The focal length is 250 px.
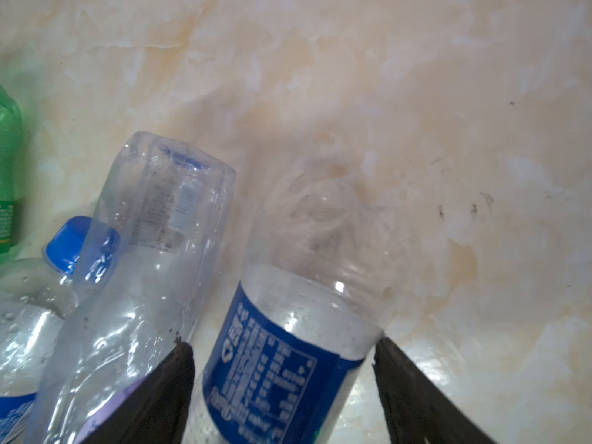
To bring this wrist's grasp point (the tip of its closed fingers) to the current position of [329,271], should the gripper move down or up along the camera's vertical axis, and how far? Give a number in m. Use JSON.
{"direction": "up", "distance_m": 0.021}

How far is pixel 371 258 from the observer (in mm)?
134

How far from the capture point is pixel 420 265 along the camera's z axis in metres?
0.131

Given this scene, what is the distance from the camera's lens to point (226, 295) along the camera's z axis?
0.143m

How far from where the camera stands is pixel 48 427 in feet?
0.319

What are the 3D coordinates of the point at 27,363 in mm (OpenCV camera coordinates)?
(-124, 61, 111)

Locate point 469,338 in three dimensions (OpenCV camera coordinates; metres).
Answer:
(0.084, 0.053, 0.128)

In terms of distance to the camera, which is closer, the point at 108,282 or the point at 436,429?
the point at 436,429

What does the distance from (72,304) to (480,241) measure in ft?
0.666

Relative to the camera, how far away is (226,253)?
144 millimetres

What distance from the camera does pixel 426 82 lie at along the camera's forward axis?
0.133m

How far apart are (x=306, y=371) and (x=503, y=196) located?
0.122 m

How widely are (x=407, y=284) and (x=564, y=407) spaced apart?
81 millimetres

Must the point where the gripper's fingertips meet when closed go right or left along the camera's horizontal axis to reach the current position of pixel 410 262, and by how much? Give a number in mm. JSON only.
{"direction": "right", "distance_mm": 64}

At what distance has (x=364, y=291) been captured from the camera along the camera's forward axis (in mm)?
134

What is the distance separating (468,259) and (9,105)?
0.913ft

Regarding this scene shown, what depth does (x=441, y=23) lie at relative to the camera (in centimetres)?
13.3

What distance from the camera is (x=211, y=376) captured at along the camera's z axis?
9.3cm

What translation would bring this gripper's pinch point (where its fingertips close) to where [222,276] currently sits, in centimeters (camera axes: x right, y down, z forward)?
(-3.7, -1.7, 4.8)

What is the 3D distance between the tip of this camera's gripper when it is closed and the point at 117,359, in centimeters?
6.6

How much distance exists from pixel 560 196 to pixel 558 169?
0.012 meters

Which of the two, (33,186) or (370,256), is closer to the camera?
(370,256)

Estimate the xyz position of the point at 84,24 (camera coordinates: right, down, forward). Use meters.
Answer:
(-0.148, -0.129, 0.161)

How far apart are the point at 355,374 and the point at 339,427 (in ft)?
0.208

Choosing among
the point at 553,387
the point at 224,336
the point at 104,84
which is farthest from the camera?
the point at 104,84

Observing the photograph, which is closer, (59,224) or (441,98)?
(441,98)

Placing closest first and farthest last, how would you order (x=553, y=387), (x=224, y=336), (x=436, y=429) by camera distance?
(x=436, y=429) < (x=224, y=336) < (x=553, y=387)
